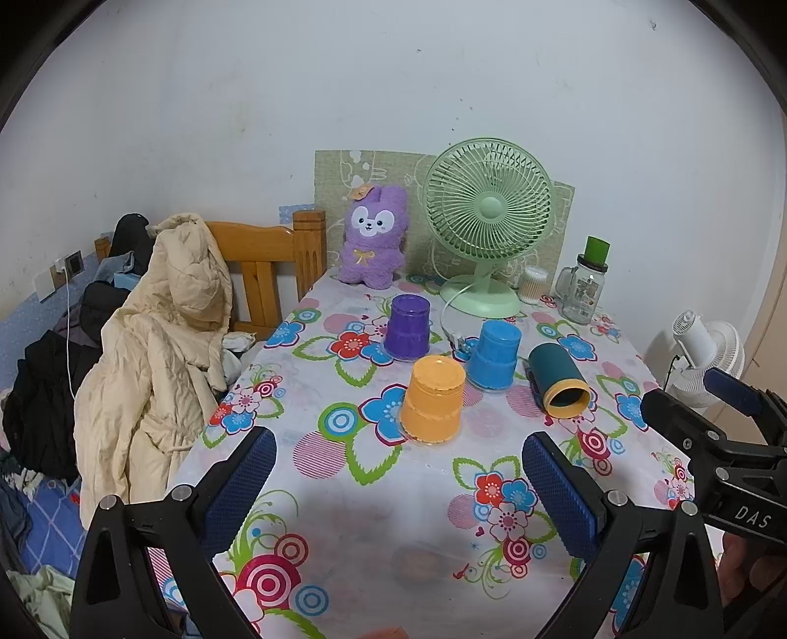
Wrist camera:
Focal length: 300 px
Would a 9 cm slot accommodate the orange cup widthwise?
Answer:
yes
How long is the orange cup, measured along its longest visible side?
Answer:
9.3 cm
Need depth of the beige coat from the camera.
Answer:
41.5 cm
